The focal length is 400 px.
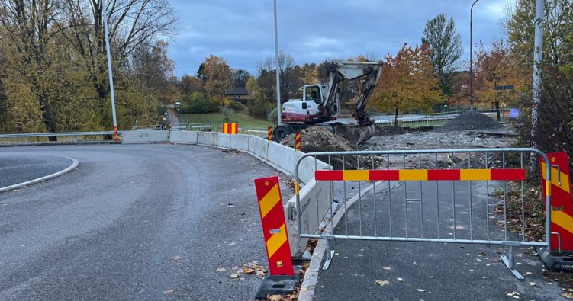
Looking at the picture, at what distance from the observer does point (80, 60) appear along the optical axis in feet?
104

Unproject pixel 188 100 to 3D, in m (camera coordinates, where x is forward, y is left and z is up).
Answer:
(79.65, 19.43, 9.86)

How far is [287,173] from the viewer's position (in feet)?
39.3

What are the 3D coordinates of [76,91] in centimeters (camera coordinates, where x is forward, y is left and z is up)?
(3205, 1679, 470)

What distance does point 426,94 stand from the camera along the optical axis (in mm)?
35649

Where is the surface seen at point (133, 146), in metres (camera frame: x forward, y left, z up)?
(23.57, 8.98, 0.22)

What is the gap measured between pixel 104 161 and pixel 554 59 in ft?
50.7

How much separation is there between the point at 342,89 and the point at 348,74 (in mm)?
35889

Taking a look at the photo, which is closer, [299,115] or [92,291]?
[92,291]

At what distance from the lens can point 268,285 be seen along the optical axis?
13.9 ft

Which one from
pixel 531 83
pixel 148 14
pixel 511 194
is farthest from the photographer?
pixel 148 14

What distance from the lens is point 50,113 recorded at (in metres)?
31.8

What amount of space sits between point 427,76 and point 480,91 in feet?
21.5

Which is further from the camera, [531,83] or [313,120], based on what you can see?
[313,120]

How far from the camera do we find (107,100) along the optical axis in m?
33.2

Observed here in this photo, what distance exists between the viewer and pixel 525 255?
4.91 m

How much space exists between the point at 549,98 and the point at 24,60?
112ft

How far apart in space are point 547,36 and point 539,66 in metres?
0.69

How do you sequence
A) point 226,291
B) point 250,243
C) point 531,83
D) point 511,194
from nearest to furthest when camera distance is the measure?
point 226,291
point 250,243
point 511,194
point 531,83

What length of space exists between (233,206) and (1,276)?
4.10 meters

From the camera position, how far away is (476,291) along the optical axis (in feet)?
13.2

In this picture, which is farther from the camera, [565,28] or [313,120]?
[313,120]

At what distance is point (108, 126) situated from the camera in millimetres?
34611
